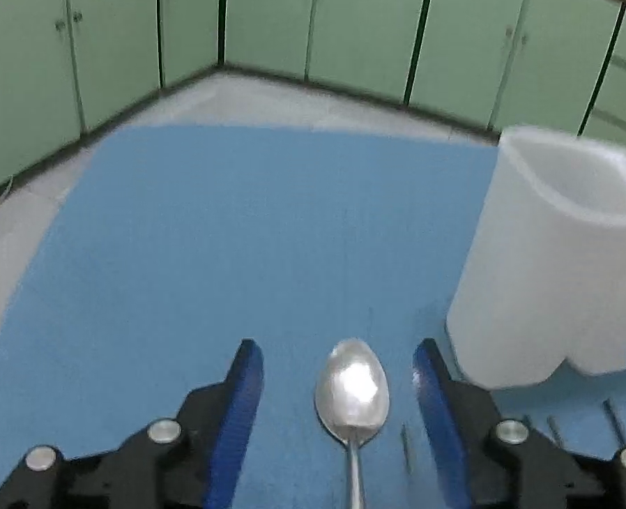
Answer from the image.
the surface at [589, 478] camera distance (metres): 0.061
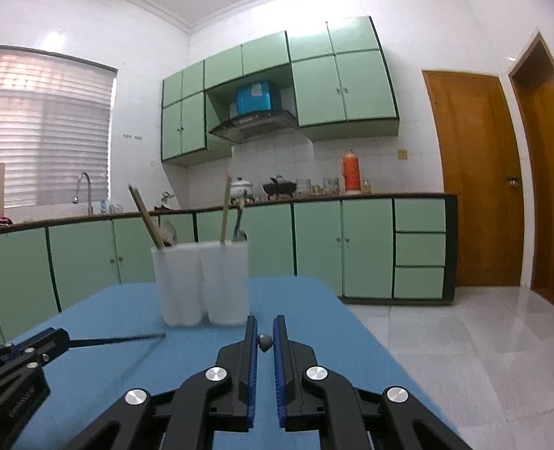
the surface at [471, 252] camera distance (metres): 1.897
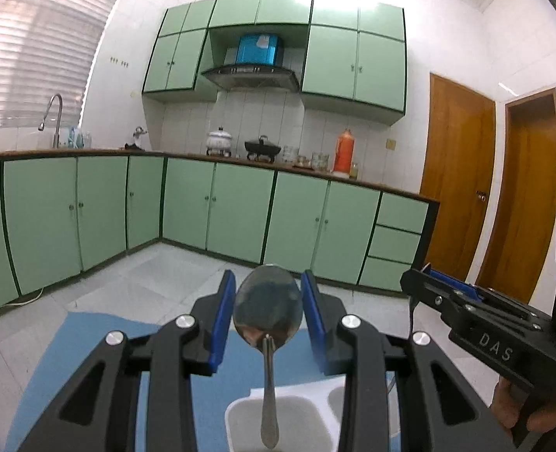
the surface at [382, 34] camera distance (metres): 1.296
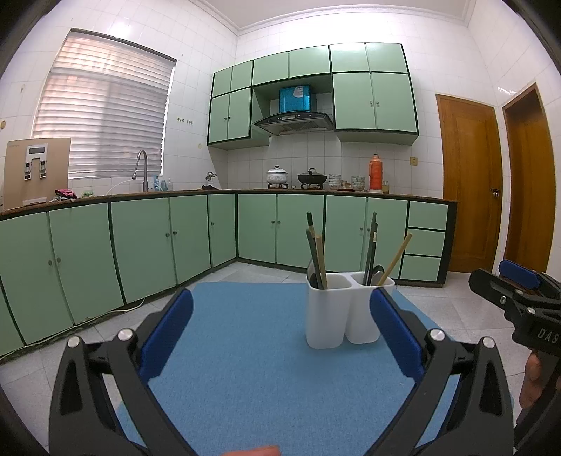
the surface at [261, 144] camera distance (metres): 2.582
